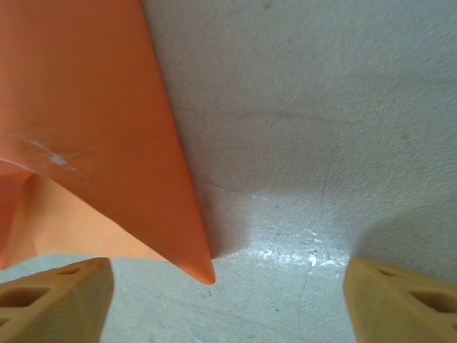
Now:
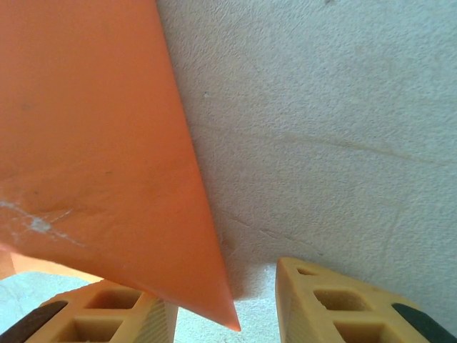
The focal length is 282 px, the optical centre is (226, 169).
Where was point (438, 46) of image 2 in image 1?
[342, 36]
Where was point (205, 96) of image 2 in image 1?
[184, 84]
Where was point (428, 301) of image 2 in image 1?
[356, 236]
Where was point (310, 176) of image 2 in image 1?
[264, 142]
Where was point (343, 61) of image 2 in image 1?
[281, 50]
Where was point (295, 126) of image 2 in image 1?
[250, 103]
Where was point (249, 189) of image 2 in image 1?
[220, 157]
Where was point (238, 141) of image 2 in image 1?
[210, 119]
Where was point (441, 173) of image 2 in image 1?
[355, 131]
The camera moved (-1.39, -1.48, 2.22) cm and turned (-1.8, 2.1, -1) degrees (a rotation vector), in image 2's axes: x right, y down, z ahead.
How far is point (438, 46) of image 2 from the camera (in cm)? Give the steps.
In image 1: (342, 36)
Lens distortion: small
With the camera's turn undone = (342, 36) rotated by (1.8, -2.1, 1) degrees = (334, 29)
Shift in x = 334 - 438 = -104 px
Pixels from centre = 334 - 226 = 108 px
Depth = (focal length × move right - pixels from centre × move ahead) / shift = (282 × (-1.39) - 108 × 2.22) / (-104) = (-391.98 - 239.76) / (-104) = -631.74 / (-104) = 6.1 cm
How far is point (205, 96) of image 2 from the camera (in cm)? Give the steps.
In image 1: (184, 84)
Lens distortion: small
With the camera's turn undone = (184, 84) rotated by (1.8, -2.1, 1) degrees = (174, 73)
Shift in x = 174 - 205 = -31 px
Pixels from centre = 174 - 226 = -52 px
Depth = (focal length × move right - pixels from centre × move ahead) / shift = (282 × (-1.39) - (-52) × 2.22) / (-31) = (-391.98 - (-115.44)) / (-31) = -276.54 / (-31) = 8.9 cm
